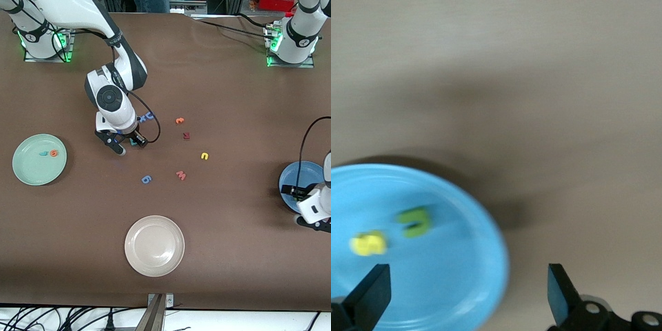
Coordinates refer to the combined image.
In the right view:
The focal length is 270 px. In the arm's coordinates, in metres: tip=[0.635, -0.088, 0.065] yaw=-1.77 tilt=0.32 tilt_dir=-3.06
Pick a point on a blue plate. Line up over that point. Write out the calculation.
Blue plate: pixel (416, 269)
Spot straight below the gripper: (467, 217)
Offset right in the picture ≈ -0.048 m
Offset up in the picture ≈ -0.056 m
Picture right, in the arm's axes = (cos(yaw), sin(yaw)) = (cos(-1.77), sin(-1.77)) = (-0.198, -0.980)
Picture up, in the arm's axes = (-sin(yaw), cos(yaw)) = (0.980, -0.198)
Move = offset right × picture right + offset up × picture up = -0.048 × (-0.198, -0.980) + (-0.056) × (0.980, -0.198) = (-0.045, 0.058) m
Goal = tip + move = (0.635, -0.088) + (-0.045, 0.058) = (0.590, -0.030) m
Length of the move = √((-0.045)² + 0.058²) = 0.073 m
Lined up already (within 0.02 m)? 0.073 ≥ 0.02, so no
